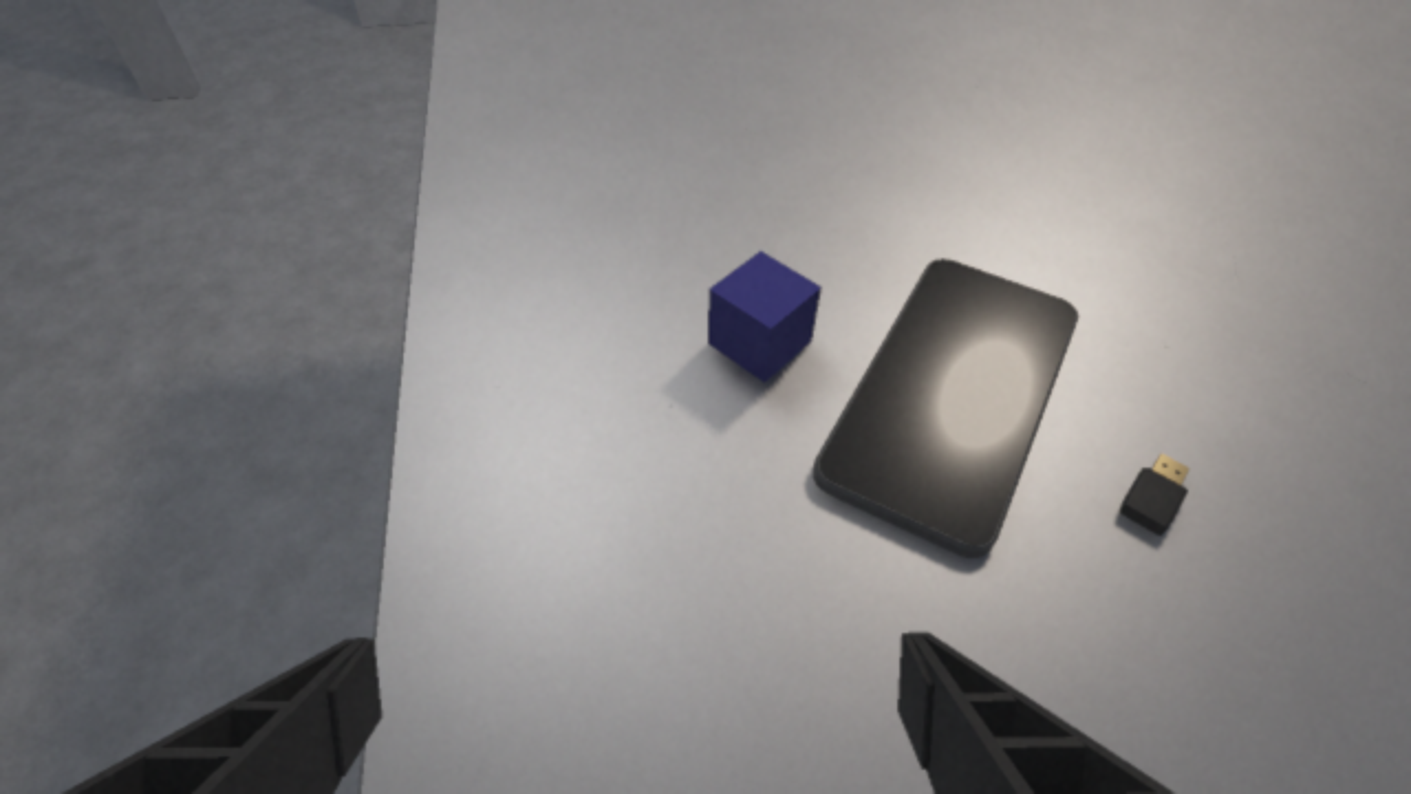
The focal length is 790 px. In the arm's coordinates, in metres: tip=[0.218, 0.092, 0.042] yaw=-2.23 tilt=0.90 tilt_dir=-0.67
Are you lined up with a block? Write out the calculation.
Block: at (761, 314)
Where the gripper would land if lowered straight down: below the image
Offset right in the image ≈ 0.038 m
Offset up in the image ≈ 0.190 m
Image right, in the arm's axes = (cos(yaw), sin(yaw)) = (cos(-2.23), sin(-2.23)) = (-0.612, -0.790)
Image up, in the arm's axes = (-sin(yaw), cos(yaw)) = (0.790, -0.612)
Move = offset right × image right + offset up × image up = 0.038 × (-0.612, -0.790) + 0.190 × (0.790, -0.612) = (0.127, -0.146) m
Goal = tip + move = (0.218, 0.092) + (0.127, -0.146) = (0.345, -0.054) m
Distance to move = √(0.127² + (-0.146)²) = 0.194 m
Lined up (within 0.02 m)? 0.194 ≥ 0.02, so no
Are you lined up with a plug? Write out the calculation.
Plug: at (1156, 495)
Where the gripper would land if lowered straight down: below the image
Offset right in the image ≈ 0.195 m
Offset up in the image ≈ 0.118 m
Image right, in the arm's axes = (cos(yaw), sin(yaw)) = (cos(-2.23), sin(-2.23)) = (-0.612, -0.790)
Image up, in the arm's axes = (-sin(yaw), cos(yaw)) = (0.790, -0.612)
Move = offset right × image right + offset up × image up = 0.195 × (-0.612, -0.790) + 0.118 × (0.790, -0.612) = (-0.026, -0.226) m
Goal = tip + move = (0.218, 0.092) + (-0.026, -0.226) = (0.192, -0.134) m
Distance to move = √((-0.026)² + (-0.226)²) = 0.227 m
Lined up (within 0.02 m)? 0.227 ≥ 0.02, so no
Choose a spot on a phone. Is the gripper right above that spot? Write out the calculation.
Phone: at (949, 406)
Where the gripper would land if lowered straight down: below the image
Offset right in the image ≈ 0.120 m
Offset up in the image ≈ 0.162 m
Image right, in the arm's axes = (cos(yaw), sin(yaw)) = (cos(-2.23), sin(-2.23)) = (-0.612, -0.790)
Image up, in the arm's axes = (-sin(yaw), cos(yaw)) = (0.790, -0.612)
Move = offset right × image right + offset up × image up = 0.120 × (-0.612, -0.790) + 0.162 × (0.790, -0.612) = (0.055, -0.194) m
Goal = tip + move = (0.218, 0.092) + (0.055, -0.194) = (0.273, -0.102) m
Distance to move = √(0.055² + (-0.194)²) = 0.202 m
Lined up (within 0.02 m)? 0.202 ≥ 0.02, so no
